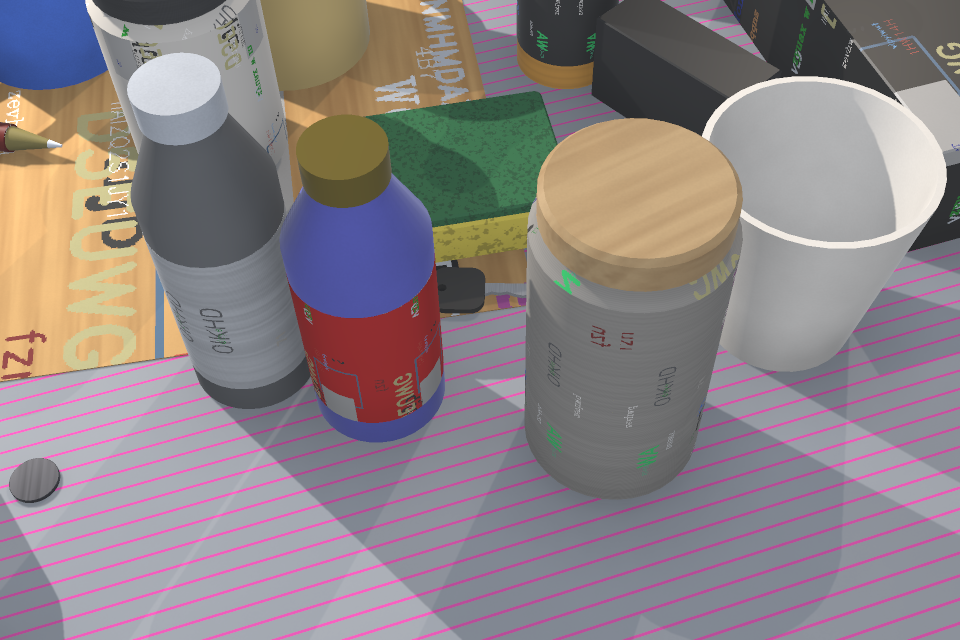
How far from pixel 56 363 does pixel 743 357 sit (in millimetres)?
291

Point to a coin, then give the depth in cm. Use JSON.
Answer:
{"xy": [34, 480], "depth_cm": 46.6}

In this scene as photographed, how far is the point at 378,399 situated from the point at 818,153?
0.206 m

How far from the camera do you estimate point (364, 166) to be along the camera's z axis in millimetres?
375

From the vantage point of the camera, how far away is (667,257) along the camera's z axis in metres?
0.344

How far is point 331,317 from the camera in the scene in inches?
16.18

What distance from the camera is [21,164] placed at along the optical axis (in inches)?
22.63

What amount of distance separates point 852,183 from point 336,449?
237mm

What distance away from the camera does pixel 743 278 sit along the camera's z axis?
1.465 ft

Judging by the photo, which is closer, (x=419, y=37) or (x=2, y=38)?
(x=2, y=38)

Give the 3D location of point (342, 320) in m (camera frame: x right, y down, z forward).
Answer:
(-0.048, 0.000, 0.411)

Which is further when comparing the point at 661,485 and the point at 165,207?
the point at 661,485

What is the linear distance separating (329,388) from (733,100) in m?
0.192

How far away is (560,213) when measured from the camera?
1.166 feet

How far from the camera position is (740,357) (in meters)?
0.494

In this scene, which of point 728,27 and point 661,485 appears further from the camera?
point 728,27

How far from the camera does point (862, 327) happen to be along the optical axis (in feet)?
1.656

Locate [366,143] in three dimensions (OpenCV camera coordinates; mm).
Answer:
(-37, -57, 381)
